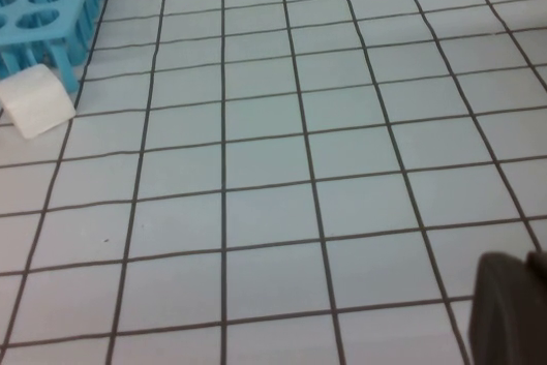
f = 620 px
(1) Is the white block more than 80 millimeters in width? True or false?
Solution: false
